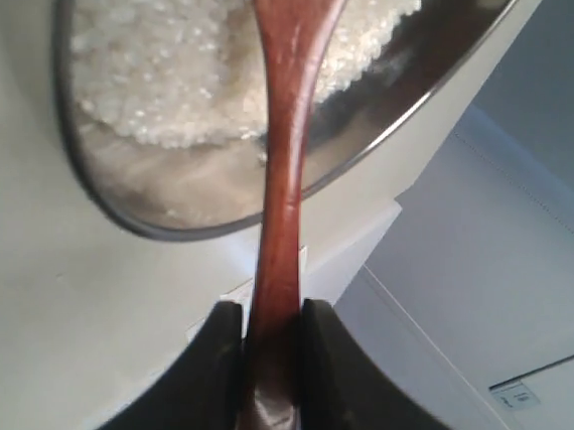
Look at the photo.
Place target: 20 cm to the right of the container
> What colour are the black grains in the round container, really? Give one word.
White
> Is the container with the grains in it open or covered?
Open, with no lid on
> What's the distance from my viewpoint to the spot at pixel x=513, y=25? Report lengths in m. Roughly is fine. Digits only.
0.40
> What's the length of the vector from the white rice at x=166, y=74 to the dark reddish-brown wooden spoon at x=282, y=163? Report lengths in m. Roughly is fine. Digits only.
0.03
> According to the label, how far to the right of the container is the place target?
The place target is 20 cm to the right of the container.
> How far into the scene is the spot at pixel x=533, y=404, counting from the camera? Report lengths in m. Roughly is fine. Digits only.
1.34
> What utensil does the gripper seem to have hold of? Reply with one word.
Spoon
